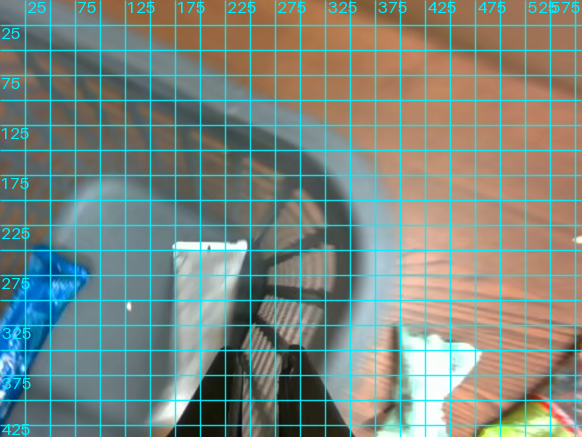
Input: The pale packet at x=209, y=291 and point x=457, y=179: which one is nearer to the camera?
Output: the pale packet at x=209, y=291
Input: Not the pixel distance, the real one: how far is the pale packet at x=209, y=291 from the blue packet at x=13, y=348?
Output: 19.0 centimetres
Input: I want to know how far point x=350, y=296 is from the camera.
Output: 18.9 centimetres
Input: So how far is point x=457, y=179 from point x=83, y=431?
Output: 48.9 centimetres
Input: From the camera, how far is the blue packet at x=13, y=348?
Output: 36.0 centimetres
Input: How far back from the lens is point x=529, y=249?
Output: 50.0 centimetres
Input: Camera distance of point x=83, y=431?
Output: 38.7 centimetres
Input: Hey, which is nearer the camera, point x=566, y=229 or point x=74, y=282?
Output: point x=74, y=282
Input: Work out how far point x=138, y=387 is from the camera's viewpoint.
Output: 40.0 centimetres
